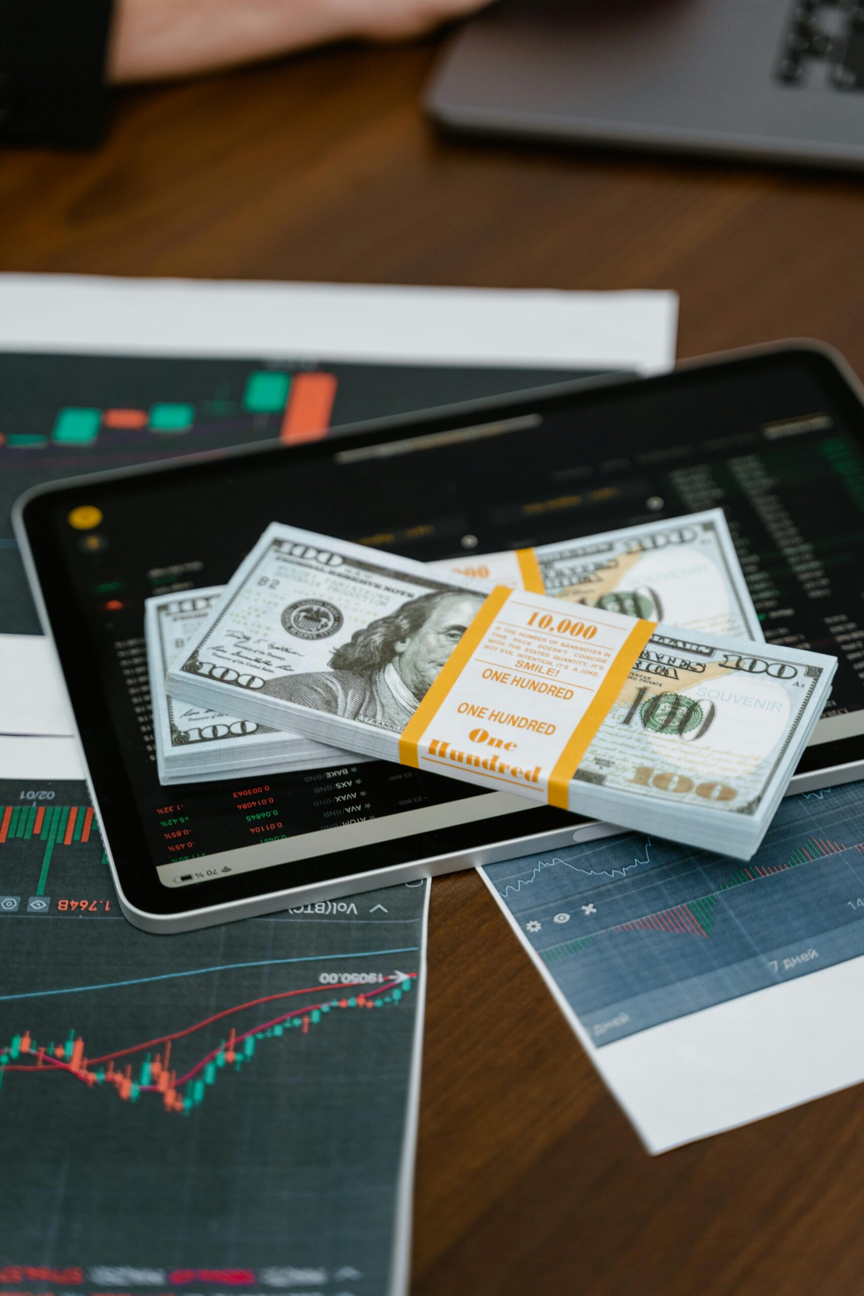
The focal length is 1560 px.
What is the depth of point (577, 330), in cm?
52.7
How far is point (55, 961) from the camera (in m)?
0.38
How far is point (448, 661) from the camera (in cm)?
39.5
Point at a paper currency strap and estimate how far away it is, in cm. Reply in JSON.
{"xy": [524, 693], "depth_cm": 38.4}
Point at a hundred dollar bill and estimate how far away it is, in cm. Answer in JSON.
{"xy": [509, 690], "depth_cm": 38.5}
